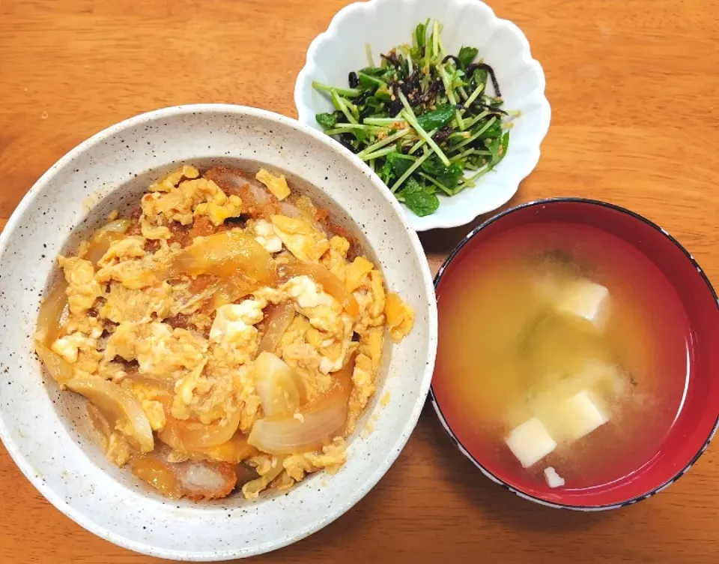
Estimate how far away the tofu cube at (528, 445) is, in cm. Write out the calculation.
Opposite edges: (512, 454), (547, 429)
Real size ≈ 1.7 cm
Size in the image = √((547 − 512)² + (454 − 429)²) = 43 px
Focal length ≈ 680 px
Depth = focal length × real size ÷ size in the image = 680 × 1.7 ÷ 43 = 26.9 cm
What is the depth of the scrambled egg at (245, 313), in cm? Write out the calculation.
Opposite edges: (116, 212), (328, 470)
Real size ≈ 12.3 cm
Size in the image = √((328 − 116)² + (470 − 212)²) = 334 px
Depth = focal length × real size ÷ size in the image = 680 × 12.3 ÷ 334 = 25.0 cm
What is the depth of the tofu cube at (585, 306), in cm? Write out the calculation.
Opposite edges: (559, 291), (608, 310)
Real size ≈ 2.2 cm
Size in the image = √((608 − 559)² + (310 − 291)²) = 53 px
Depth = focal length × real size ÷ size in the image = 680 × 2.2 ÷ 53 = 28.2 cm
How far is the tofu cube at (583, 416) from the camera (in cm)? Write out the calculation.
Opposite edges: (563, 435), (604, 409)
Real size ≈ 2.0 cm
Size in the image = √((604 − 563)² + (435 − 409)²) = 49 px
Depth = focal length × real size ÷ size in the image = 680 × 2.0 ÷ 49 = 27.8 cm
